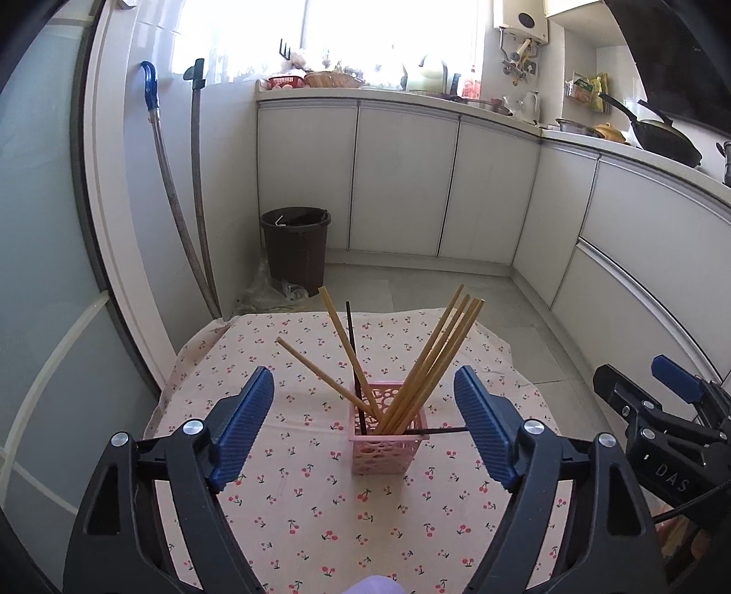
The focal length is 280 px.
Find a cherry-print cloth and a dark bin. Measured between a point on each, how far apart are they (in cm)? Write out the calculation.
Cherry-print cloth: at (320, 512), depth: about 24.7 cm
Dark bin: at (296, 247), depth: about 91.5 cm
Difference in the image plane: about 44.9 cm
Depth difference = 91.5 - 24.7 = 66.8 cm
Total distance = sqrt(difference in the image plane^2 + depth difference^2) = sqrt(44.9^2 + 66.8^2) = 80.5 cm
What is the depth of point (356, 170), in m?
1.035
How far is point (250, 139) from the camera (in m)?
0.886
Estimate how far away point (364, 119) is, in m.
0.920
